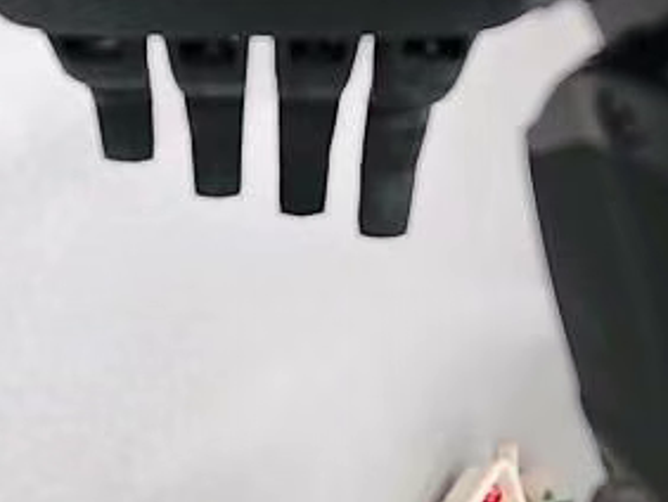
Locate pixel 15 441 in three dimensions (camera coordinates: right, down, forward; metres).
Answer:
(-0.275, 0.164, 0.592)

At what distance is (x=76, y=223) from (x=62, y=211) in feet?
0.06

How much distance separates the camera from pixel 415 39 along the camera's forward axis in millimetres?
84

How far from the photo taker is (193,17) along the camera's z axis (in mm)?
79

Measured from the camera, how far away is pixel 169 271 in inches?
30.43

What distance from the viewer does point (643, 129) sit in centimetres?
7.2

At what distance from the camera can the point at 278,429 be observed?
0.91 metres

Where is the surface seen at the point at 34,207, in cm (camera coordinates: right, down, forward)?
(-27.6, -4.2, 63.4)

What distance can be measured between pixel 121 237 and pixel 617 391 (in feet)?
2.23

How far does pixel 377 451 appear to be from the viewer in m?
1.11

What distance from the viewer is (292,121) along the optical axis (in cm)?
11.4

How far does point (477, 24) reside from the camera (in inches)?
3.06

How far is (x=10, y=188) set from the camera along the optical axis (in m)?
0.62

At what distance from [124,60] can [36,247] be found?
589 millimetres

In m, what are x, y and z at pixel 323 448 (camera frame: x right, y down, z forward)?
(-0.015, 0.270, 0.987)

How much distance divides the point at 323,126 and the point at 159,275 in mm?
674
